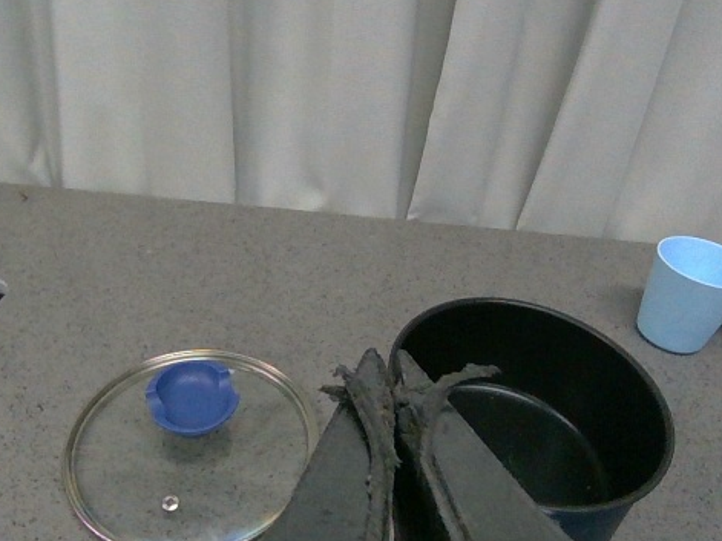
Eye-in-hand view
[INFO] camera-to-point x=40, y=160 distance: 685 millimeters.
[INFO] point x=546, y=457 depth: 434 millimeters.
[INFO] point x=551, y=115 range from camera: 642 millimeters.
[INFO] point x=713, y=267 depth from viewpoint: 561 millimeters.
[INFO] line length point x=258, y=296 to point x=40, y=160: 340 millimeters.
